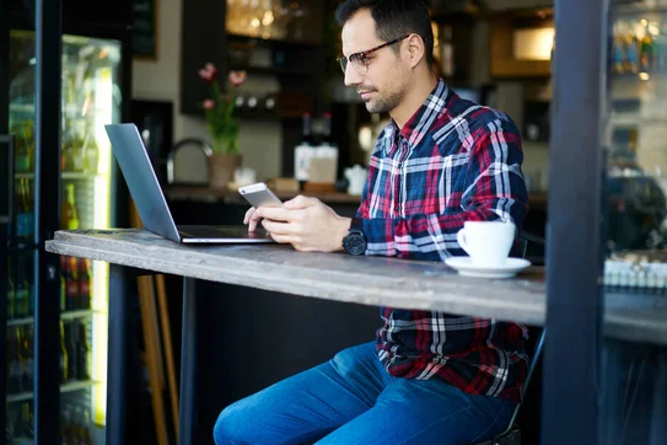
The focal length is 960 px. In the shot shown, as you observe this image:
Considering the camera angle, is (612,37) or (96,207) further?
(96,207)

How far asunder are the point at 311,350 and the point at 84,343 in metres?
0.94

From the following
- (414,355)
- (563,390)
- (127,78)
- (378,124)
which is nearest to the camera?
(563,390)

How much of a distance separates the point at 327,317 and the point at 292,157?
10.5ft

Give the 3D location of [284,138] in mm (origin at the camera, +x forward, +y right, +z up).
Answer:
(6569, -335, 574)

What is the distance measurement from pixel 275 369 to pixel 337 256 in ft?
6.06

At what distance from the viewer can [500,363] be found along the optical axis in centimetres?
185

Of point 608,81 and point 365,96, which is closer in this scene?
point 608,81

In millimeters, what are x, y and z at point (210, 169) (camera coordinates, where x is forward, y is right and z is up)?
(4855, -619, 269)

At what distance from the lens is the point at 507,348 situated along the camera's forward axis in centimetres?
190

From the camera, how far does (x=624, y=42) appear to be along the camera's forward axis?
1487 mm

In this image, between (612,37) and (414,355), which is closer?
(612,37)

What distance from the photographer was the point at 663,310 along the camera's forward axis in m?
1.47

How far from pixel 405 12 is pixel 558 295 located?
1.05 m

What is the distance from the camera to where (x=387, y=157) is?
225 centimetres

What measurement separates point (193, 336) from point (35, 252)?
84cm

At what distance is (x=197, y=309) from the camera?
226 centimetres

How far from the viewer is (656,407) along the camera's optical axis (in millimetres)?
1730

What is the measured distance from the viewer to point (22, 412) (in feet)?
10.1

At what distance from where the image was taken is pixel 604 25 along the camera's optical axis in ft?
4.14

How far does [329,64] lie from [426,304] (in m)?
5.64

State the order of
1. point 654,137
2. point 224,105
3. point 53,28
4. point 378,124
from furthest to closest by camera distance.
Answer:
point 378,124 > point 224,105 > point 53,28 > point 654,137

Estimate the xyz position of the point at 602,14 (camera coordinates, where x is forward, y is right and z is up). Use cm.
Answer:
(126, 35, 27)
